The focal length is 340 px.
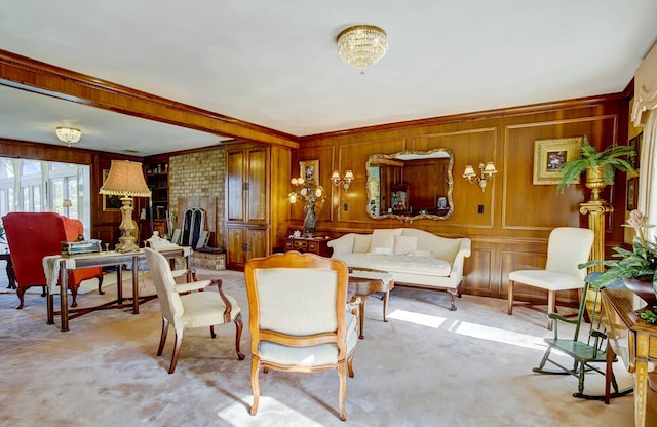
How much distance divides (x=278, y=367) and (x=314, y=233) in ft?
14.3

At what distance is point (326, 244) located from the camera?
237 inches

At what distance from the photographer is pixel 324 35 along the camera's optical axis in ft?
8.66

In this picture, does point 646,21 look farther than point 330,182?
No

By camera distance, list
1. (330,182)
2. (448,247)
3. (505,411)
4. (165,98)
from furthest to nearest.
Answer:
1. (330,182)
2. (448,247)
3. (165,98)
4. (505,411)

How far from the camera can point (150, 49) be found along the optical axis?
9.42ft

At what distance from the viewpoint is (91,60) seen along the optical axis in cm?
307

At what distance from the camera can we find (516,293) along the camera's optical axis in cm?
465

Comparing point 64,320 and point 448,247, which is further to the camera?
point 448,247

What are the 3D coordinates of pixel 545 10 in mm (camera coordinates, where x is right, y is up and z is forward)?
(1468, 1371, 2287)

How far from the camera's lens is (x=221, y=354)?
2.91 m

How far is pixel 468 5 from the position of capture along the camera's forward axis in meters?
2.23

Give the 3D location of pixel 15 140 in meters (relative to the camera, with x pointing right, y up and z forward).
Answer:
(-6.33, 1.49, 6.85)

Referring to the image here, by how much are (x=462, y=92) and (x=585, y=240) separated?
7.20 feet

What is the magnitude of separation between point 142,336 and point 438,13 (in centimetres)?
379

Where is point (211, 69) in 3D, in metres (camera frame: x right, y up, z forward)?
(-1.14, 1.41, 3.30)

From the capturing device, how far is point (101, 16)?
2361 mm

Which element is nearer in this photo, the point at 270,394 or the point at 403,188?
the point at 270,394

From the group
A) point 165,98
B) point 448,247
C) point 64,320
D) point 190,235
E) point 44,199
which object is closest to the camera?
point 64,320

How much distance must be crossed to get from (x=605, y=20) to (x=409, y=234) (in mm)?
3474

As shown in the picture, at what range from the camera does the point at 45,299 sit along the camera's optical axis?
4.67 metres

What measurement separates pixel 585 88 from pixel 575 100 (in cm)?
39

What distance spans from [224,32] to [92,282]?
5.07 meters
